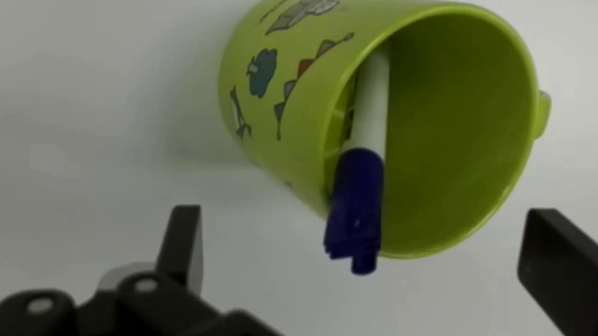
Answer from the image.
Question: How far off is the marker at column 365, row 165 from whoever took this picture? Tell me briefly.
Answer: I'd say 18.4 cm.

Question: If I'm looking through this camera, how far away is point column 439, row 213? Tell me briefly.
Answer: Depth: 21.6 cm.

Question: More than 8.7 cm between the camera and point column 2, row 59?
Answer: Yep.

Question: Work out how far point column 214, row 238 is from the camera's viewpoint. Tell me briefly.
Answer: 27.0 cm.

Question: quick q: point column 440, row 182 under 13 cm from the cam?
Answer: Nope.

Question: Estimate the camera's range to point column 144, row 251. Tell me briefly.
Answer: 25.7 cm.

